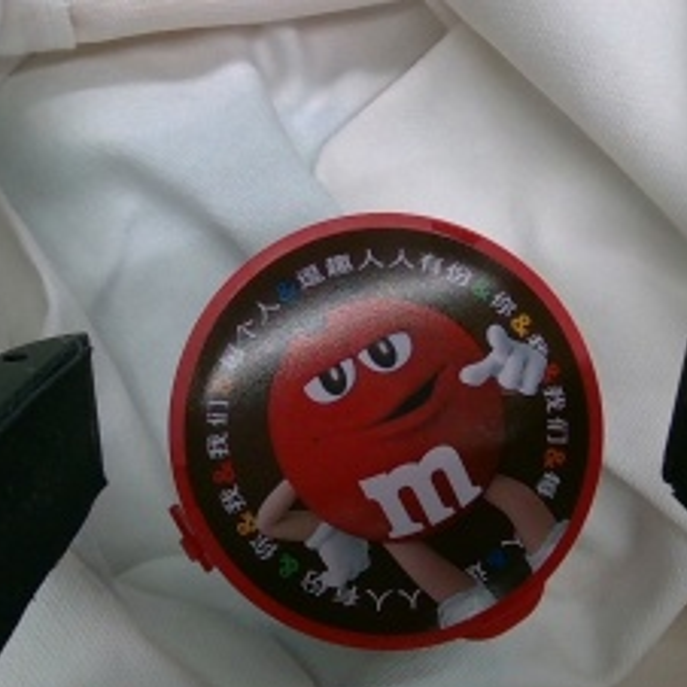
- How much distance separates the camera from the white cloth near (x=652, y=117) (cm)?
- 14.6 cm.
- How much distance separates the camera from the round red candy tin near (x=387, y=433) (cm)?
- 9.5 cm.
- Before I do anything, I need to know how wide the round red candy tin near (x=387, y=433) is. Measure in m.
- 0.063 m.
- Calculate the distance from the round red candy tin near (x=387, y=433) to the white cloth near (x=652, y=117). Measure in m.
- 0.103 m.
